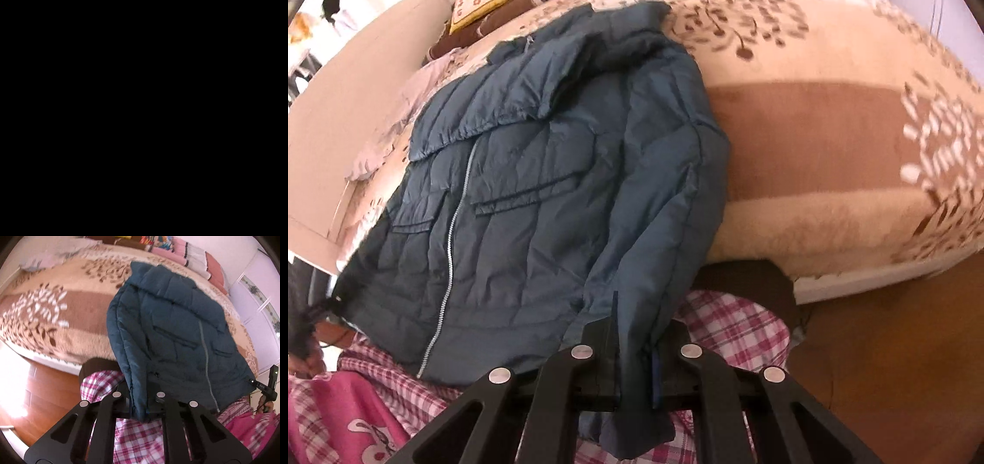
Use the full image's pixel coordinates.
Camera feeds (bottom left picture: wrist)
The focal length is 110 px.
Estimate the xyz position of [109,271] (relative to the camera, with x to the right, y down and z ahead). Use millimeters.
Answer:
(-106, -288, 317)

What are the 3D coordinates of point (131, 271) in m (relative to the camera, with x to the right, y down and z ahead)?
(-0.030, -0.314, 0.353)

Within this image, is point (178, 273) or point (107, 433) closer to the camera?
point (107, 433)

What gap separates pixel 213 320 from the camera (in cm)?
27.7

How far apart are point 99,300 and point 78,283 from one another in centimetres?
12.1

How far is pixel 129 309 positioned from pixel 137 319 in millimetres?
25

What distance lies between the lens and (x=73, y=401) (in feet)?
1.63

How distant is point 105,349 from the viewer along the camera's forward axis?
0.671 feet

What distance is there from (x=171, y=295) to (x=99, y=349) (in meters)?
0.22

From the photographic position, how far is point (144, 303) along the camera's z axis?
23.4cm

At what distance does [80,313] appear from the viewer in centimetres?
21.3

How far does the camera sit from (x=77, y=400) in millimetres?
509

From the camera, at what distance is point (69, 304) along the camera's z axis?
21.3 cm

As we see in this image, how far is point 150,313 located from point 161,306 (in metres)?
0.04

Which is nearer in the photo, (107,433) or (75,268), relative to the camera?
(107,433)

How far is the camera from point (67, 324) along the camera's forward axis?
0.20 metres

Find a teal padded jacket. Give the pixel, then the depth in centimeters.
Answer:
(174, 327), 22.8 centimeters

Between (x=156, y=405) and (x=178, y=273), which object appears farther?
(x=178, y=273)
